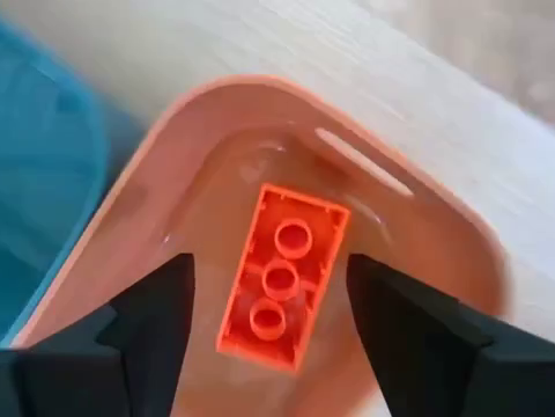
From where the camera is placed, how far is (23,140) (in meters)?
0.162

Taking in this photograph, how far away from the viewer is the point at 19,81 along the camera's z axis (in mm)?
159

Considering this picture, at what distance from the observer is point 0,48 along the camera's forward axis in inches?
6.19

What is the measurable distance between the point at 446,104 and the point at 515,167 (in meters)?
0.036

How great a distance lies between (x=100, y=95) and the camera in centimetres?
15.9

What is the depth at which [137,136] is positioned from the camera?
0.160 meters

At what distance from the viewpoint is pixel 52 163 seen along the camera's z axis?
0.163 meters

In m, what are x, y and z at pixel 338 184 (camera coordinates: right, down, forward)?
(0.025, -0.010, 0.158)

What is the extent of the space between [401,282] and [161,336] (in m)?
0.055

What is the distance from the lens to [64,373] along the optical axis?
0.123 feet

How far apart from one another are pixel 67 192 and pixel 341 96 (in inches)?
5.10

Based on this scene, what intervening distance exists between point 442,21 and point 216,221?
0.120m

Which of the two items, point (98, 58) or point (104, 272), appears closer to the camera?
point (104, 272)

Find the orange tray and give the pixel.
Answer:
(426,197)

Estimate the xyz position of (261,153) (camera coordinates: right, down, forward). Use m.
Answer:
(-0.007, -0.023, 0.157)

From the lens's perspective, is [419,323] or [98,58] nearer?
[419,323]

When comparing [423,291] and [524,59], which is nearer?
[423,291]

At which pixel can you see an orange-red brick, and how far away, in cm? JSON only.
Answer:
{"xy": [281, 278], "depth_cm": 12.6}

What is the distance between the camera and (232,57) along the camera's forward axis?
0.508 ft
